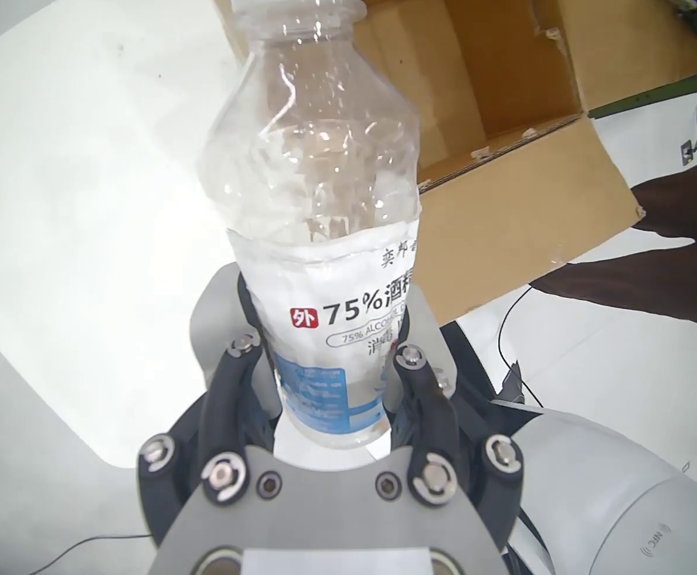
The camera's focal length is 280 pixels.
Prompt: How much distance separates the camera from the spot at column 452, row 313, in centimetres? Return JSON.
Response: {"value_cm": 26.9}

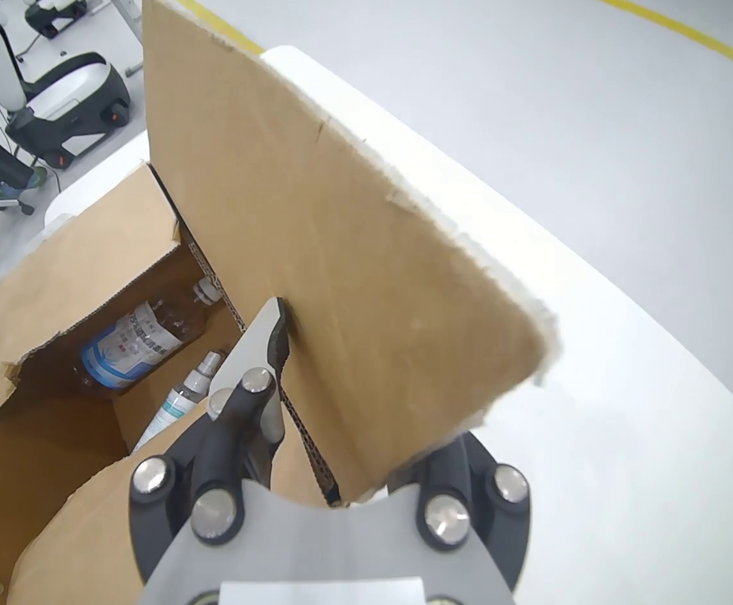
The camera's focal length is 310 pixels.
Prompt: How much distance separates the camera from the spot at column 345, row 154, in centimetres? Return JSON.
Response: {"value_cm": 7.4}

